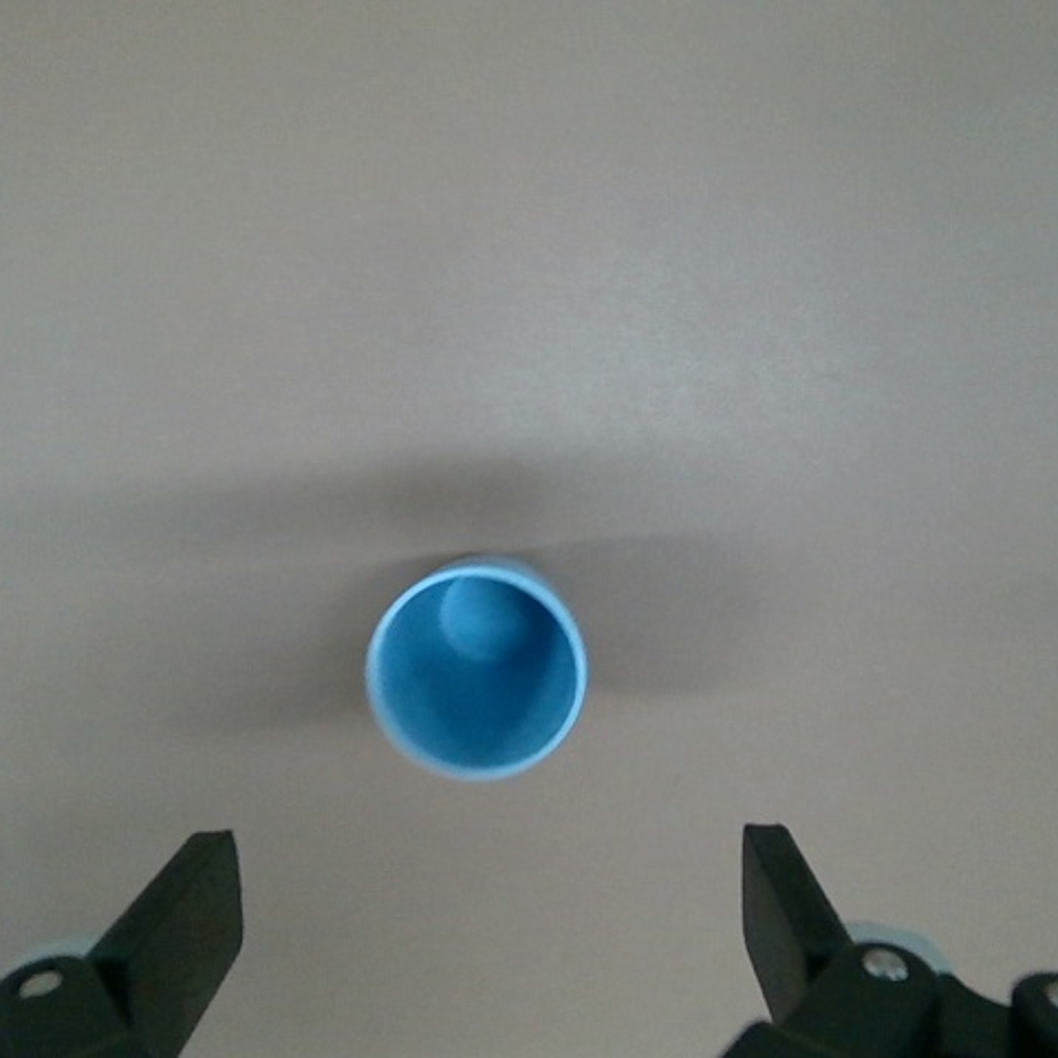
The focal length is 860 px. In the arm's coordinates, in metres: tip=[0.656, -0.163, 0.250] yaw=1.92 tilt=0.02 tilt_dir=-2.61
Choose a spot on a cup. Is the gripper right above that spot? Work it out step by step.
Cup: at (477, 660)
Spot straight below the gripper: (522, 605)
Offset right in the picture ≈ -0.023 m
Offset up in the picture ≈ -0.027 m
Picture right, in the arm's axes = (cos(yaw), sin(yaw)) = (cos(1.92), sin(1.92)) = (-0.342, 0.940)
Picture up, in the arm's axes = (-sin(yaw), cos(yaw)) = (-0.940, -0.342)
Move = offset right × picture right + offset up × picture up = -0.023 × (-0.342, 0.940) + (-0.027) × (-0.940, -0.342) = (0.033, -0.012) m
Target = tip + move = (0.656, -0.163) + (0.033, -0.012) = (0.689, -0.175) m
Length of the move = √(0.033² + (-0.012)²) = 0.035 m
Lined up (within 0.02 m)? 0.035 ≥ 0.02, so no
